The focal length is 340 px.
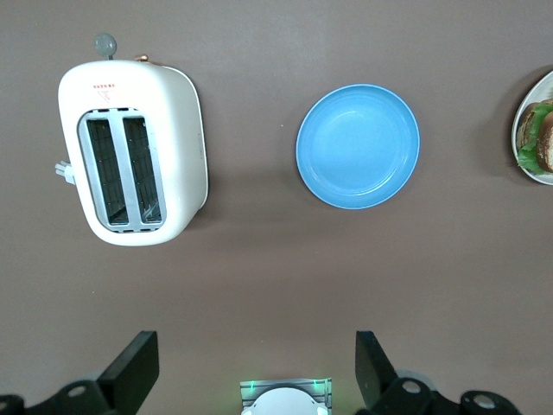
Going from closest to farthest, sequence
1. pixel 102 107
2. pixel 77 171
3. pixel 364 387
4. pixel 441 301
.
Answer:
pixel 364 387 → pixel 102 107 → pixel 77 171 → pixel 441 301

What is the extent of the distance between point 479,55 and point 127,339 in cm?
80.5

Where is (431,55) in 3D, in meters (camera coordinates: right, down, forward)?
(0.236, -0.241, 0.514)

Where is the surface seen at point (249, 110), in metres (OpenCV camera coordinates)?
(-0.048, -0.161, 0.533)

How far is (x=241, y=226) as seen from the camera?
1.951ft

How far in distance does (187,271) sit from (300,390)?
13.84 inches

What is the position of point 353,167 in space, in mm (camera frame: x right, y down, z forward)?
(125, -74, 561)

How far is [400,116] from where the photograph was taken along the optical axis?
1.740 ft

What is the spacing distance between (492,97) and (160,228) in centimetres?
54.8

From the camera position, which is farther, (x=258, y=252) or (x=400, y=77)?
(x=258, y=252)

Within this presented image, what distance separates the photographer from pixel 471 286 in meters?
0.65

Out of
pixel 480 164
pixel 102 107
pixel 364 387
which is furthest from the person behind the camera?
pixel 480 164

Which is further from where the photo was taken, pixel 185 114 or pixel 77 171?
pixel 185 114

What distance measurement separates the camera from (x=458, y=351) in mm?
692

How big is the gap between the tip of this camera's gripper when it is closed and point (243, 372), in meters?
0.60

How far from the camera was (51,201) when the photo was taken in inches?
22.52

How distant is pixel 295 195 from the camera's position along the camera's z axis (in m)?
0.58

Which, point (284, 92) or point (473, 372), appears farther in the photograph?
point (473, 372)

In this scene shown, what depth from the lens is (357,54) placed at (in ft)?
1.68

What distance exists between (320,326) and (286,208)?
0.26 m

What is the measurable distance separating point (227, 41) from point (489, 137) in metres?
0.45

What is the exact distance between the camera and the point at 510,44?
1.679ft

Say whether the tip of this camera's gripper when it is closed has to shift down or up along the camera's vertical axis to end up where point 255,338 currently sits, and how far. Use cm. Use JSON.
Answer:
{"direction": "down", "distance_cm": 19.3}

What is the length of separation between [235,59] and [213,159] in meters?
0.16

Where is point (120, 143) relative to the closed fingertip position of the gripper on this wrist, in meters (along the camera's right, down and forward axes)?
(-0.176, -0.141, 0.227)

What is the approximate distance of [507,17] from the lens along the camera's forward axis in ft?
1.64

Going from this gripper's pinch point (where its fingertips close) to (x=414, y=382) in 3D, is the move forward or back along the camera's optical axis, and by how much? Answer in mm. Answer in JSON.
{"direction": "back", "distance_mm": 59}
